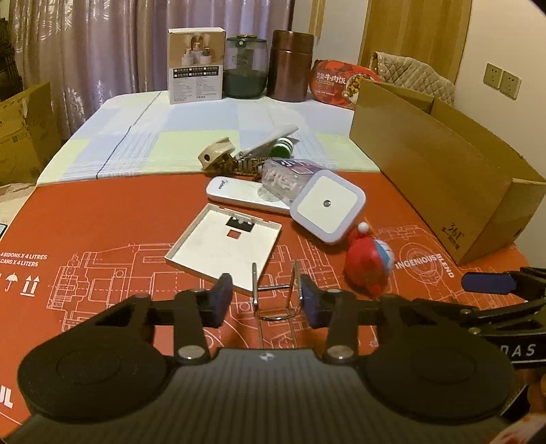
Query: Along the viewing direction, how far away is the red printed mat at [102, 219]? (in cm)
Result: 25.5 cm
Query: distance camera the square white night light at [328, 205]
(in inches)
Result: 9.8 in
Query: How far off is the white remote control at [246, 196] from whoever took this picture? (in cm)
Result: 28.8 cm
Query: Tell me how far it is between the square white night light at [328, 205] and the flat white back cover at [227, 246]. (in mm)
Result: 107 mm
